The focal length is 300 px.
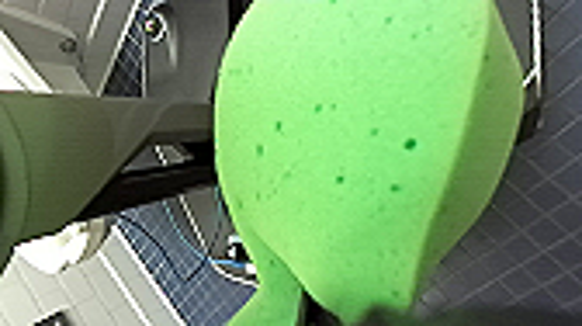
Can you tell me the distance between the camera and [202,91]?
1.837 ft

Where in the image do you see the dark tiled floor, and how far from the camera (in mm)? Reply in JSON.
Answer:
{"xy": [521, 251], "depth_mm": 612}

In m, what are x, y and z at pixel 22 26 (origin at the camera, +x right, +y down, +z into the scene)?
(-0.682, -0.366, 0.786)

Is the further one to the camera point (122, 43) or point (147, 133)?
point (122, 43)

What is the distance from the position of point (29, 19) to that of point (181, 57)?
0.543 metres

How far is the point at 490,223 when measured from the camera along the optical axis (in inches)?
24.75

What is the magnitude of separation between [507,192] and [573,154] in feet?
0.402

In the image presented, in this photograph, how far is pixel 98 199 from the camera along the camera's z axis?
0.589ft

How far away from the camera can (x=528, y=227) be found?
0.599 m

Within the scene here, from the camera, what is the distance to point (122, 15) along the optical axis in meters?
1.016

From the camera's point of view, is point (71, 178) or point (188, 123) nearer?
point (71, 178)

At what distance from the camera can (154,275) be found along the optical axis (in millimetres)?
1134

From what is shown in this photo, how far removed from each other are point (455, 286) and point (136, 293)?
98.4 centimetres

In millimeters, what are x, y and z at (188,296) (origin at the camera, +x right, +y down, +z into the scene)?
(-333, 464, 1070)

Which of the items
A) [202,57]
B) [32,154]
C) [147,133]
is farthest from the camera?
[202,57]

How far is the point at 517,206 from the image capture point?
601 millimetres

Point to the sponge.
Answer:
(365, 147)

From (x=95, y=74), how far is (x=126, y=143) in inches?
42.58

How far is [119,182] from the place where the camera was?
0.638ft
